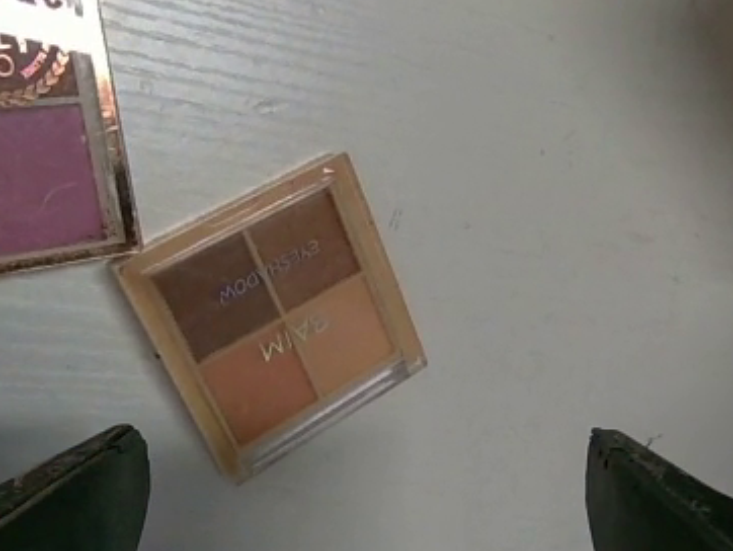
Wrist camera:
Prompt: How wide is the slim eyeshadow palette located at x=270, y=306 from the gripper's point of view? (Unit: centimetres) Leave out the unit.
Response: 6.9

